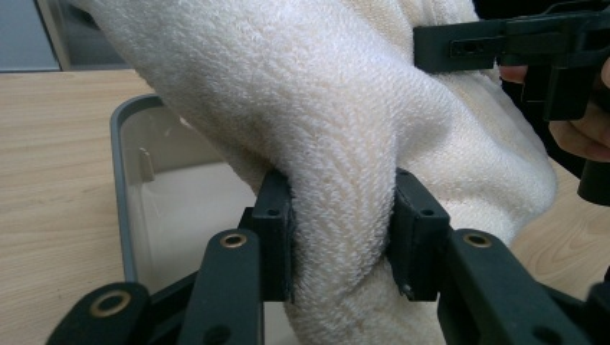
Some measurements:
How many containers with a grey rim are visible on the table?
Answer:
There is one container with a grey rim.
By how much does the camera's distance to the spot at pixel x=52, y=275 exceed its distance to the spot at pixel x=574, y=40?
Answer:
10.9 cm.
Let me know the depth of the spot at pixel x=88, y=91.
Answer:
38.6 cm.
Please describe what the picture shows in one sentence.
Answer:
A black gripper holds a cream-coloured terry cloth near a pale container with a grey rim on a wooden surface, while another black gripping device, with a hand beside it, is at the upper right.
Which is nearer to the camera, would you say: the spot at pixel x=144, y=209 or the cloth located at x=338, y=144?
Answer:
The cloth located at x=338, y=144.
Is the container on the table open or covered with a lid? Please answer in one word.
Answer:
Open
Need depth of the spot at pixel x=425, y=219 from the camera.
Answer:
7.3 cm.
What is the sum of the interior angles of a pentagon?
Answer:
The interior angles of a pentagon sum to 540 degrees.
